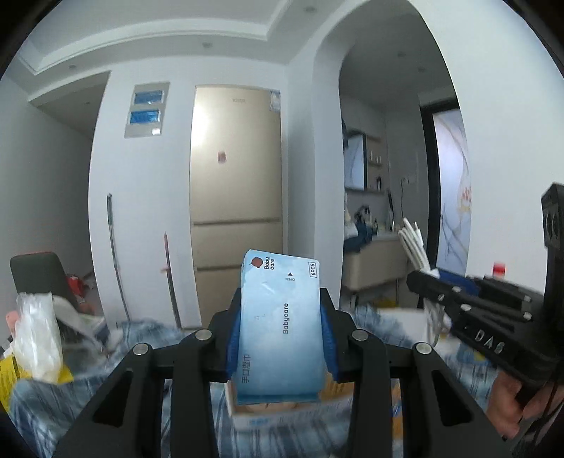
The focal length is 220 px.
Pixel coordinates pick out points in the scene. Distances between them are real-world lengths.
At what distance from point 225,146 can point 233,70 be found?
1.047 m

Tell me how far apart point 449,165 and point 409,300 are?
1447 mm

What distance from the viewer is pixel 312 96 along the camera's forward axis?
1.293m

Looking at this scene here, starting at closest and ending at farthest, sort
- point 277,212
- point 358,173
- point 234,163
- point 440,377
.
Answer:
point 440,377 → point 234,163 → point 277,212 → point 358,173

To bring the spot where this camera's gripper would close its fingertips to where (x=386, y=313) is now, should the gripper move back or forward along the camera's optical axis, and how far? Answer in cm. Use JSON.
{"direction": "forward", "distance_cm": 44.3}

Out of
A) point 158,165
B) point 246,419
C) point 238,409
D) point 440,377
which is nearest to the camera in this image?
point 440,377

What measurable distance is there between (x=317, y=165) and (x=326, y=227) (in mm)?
426

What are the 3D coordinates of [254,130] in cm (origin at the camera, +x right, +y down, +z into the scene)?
(-15.5, -60.9, 111.8)

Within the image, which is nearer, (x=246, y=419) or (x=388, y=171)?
(x=246, y=419)

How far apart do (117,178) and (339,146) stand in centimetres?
169.3

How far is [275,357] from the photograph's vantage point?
88 mm

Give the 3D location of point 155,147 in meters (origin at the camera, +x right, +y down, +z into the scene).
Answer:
(-0.966, -0.686, 1.344)

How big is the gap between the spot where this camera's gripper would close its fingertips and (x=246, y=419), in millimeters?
228

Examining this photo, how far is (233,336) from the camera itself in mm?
78

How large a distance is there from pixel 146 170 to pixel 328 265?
1.532 meters

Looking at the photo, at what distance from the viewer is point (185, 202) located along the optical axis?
1490 mm

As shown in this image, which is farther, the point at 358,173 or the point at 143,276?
the point at 358,173

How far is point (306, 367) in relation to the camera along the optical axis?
87 mm

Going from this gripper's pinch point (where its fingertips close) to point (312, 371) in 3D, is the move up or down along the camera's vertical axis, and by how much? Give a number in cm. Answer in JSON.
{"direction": "down", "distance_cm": 2.8}

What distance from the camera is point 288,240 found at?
1829 mm

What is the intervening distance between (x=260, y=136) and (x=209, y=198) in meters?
0.451

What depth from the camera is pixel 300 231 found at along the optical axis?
163.3cm

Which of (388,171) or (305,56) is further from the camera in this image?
(388,171)

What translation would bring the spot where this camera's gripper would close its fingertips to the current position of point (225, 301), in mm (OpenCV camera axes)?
(-324, 334, 1053)

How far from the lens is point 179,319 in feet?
4.163

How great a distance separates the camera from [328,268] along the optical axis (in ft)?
4.913

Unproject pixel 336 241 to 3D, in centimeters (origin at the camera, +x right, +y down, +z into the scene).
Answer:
(38.5, 2.9, 149.3)
